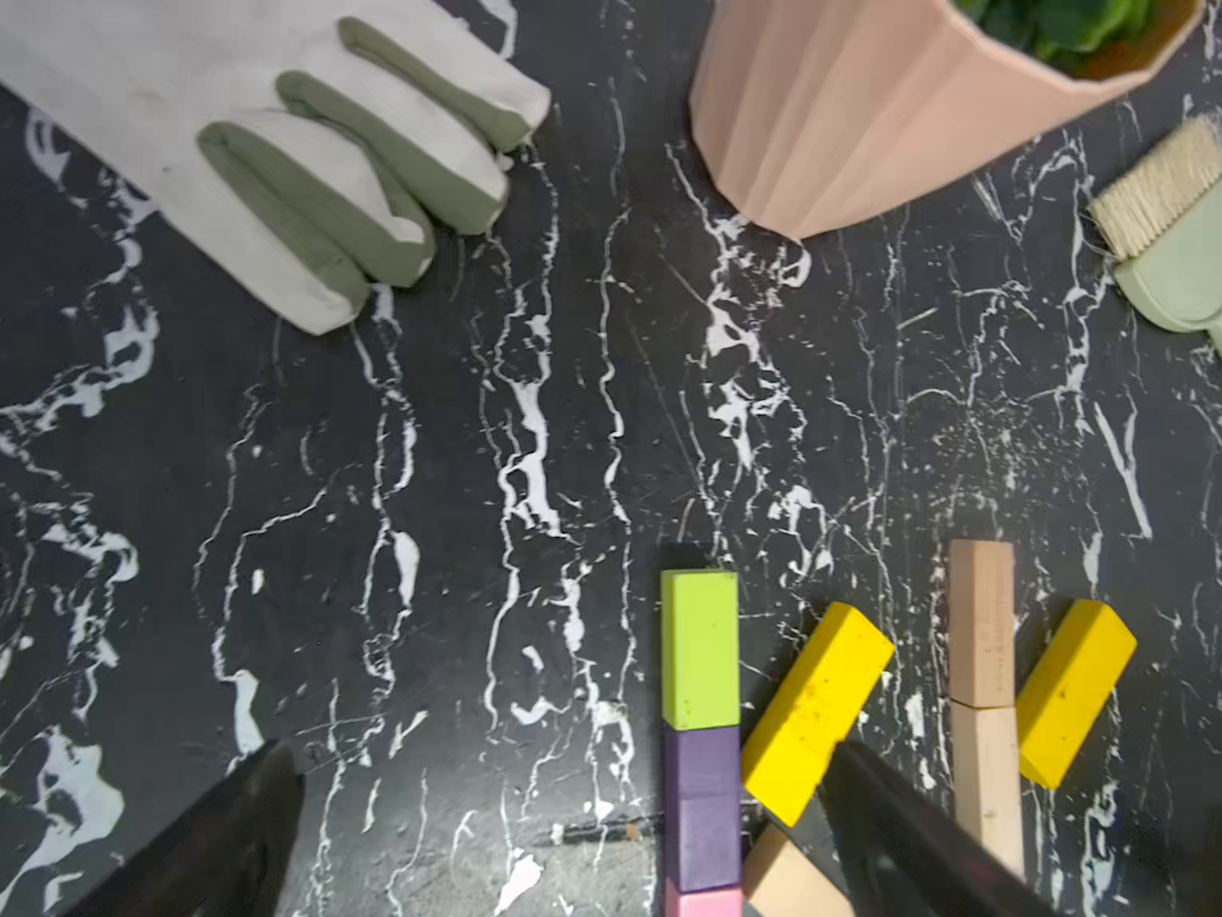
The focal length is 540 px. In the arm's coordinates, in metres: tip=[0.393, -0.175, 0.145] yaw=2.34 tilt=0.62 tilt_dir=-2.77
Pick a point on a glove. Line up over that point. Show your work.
Glove: at (237, 149)
Spot straight below the gripper: (489, 632)
Gap right in the image ≈ -0.098 m
Gap up in the image ≈ 0.174 m
Image right, in the arm's axes = (cos(yaw), sin(yaw)) = (cos(2.34), sin(2.34)) = (-0.696, 0.718)
Image up, in the arm's axes = (-sin(yaw), cos(yaw)) = (-0.718, -0.696)
Move = gap right × image right + gap up × image up = -0.098 × (-0.696, 0.718) + 0.174 × (-0.718, -0.696) = (-0.057, -0.191) m
Target = tip + move = (0.393, -0.175) + (-0.057, -0.191) = (0.336, -0.366) m
Distance to move = √((-0.057)² + (-0.191)²) = 0.199 m
Already lined up (within 0.02 m)? 0.199 ≥ 0.02, so no
